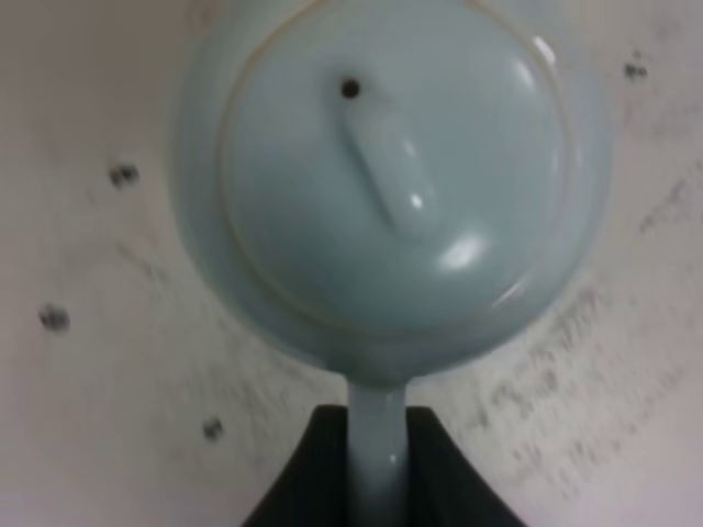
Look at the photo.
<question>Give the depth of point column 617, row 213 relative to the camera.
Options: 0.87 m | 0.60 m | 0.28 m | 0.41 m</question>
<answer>0.28 m</answer>
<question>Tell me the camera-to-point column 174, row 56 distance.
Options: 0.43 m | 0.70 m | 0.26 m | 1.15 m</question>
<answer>0.26 m</answer>
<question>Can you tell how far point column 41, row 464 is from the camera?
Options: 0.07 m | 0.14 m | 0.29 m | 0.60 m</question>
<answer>0.29 m</answer>
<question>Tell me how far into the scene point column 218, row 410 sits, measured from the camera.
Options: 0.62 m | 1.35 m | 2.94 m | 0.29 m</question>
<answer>0.29 m</answer>
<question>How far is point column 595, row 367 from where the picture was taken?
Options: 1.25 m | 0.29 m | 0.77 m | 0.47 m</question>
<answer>0.29 m</answer>
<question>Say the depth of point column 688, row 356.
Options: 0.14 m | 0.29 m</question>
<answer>0.29 m</answer>
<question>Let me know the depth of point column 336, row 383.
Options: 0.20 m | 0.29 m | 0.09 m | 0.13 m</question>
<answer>0.29 m</answer>
